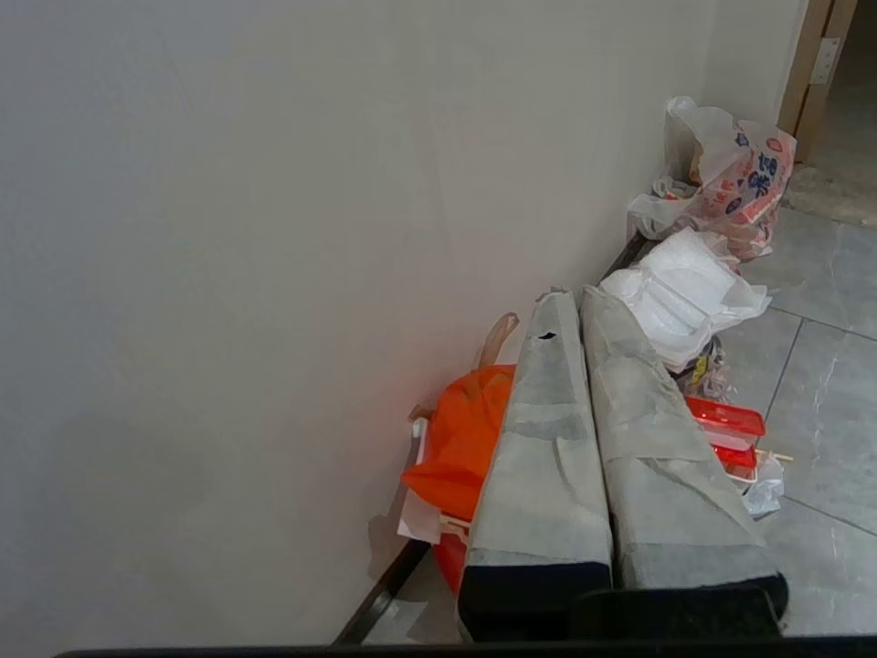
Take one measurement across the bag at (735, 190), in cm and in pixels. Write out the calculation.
Real size ≈ 24.8 cm
Edges: (665, 166), (777, 205)
Size in the image = √((777 - 665)² + (205 - 166)²) = 119 px
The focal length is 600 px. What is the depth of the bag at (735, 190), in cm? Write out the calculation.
Distance = focal length × real size / size in the image = 600 × 24.8 / 119 = 125.0 cm
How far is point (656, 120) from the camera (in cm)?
114.3
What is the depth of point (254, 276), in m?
0.45
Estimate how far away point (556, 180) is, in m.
0.85
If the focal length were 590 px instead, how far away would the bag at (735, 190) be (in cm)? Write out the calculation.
Distance = focal length × real size / size in the image = 590 × 24.8 / 119 = 123.0 cm
